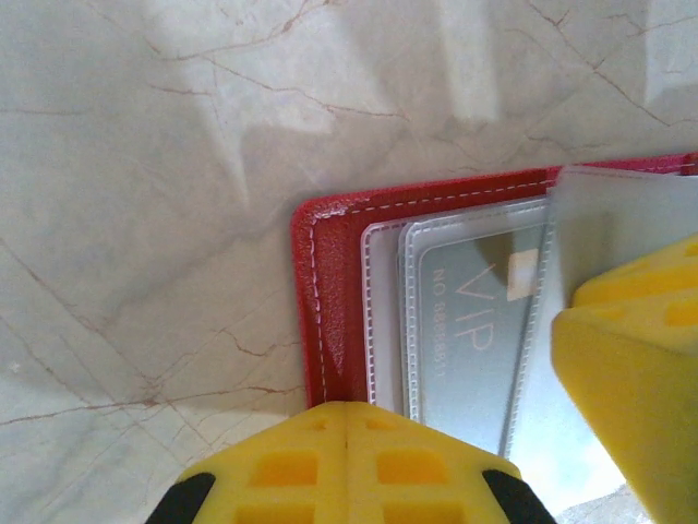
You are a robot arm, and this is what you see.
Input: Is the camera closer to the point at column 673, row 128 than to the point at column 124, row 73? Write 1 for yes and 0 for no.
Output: 0
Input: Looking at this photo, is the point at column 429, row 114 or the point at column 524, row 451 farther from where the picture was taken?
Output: point at column 524, row 451
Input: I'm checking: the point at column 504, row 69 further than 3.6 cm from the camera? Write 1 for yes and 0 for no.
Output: 1
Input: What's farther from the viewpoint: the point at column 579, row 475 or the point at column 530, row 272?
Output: point at column 579, row 475
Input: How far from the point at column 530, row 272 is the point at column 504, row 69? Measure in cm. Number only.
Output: 4.5
